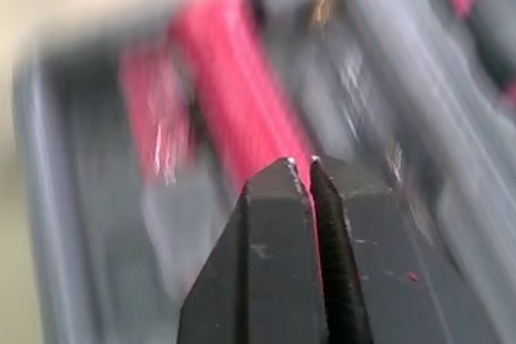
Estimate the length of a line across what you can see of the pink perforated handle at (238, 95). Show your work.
Actual size ≈ 2.4 cm
Opposite edges: (202, 111), (276, 79)
Apparent size = √((276 − 202)² + (111 − 79)²) = 81 px
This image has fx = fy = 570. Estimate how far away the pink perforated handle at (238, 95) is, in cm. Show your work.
Depth = focal length × actual size / apparent size = 570 × 2.4 / 81 = 16.9 cm
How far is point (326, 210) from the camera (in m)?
0.078
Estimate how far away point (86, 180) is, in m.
0.178
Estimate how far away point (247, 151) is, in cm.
15.7
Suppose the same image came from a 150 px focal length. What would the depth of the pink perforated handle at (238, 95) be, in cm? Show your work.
Depth = focal length × actual size / apparent size = 150 × 2.4 / 81 = 4.4 cm
